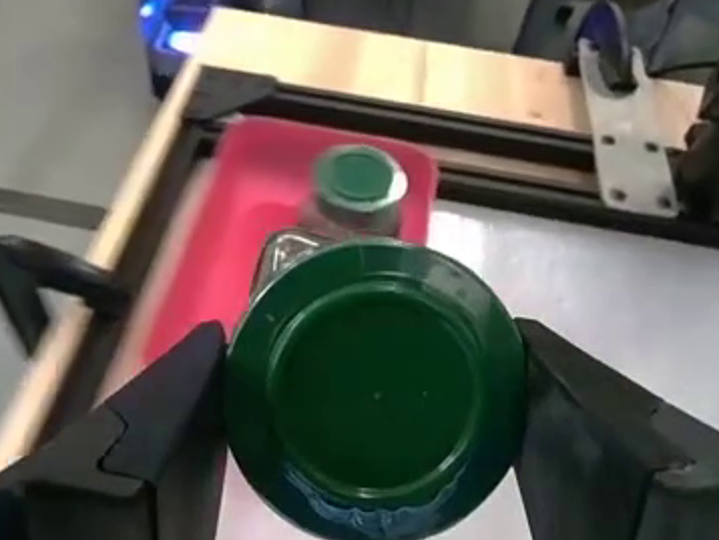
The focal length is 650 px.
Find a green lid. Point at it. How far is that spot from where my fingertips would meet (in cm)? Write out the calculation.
Where the fingertips would meet: at (361, 358), depth ~ 11.0 cm
Green lid: at (374, 362), depth ~ 9.3 cm
Ahead = object depth - fingertip depth = 9.3 - 11.0 = -1.7 cm
Right of the fingertips ~ 0.0 cm
Down from the fingertips ~ -0.2 cm
Straight-line distance = sqrt(ahead**2 + right**2 + down**2) = sqrt((-1.7)**2 + 0.0**2 + (-0.2)**2) = 1.7 cm
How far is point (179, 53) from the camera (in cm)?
171.6
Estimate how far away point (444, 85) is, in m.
0.535
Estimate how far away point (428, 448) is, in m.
0.093
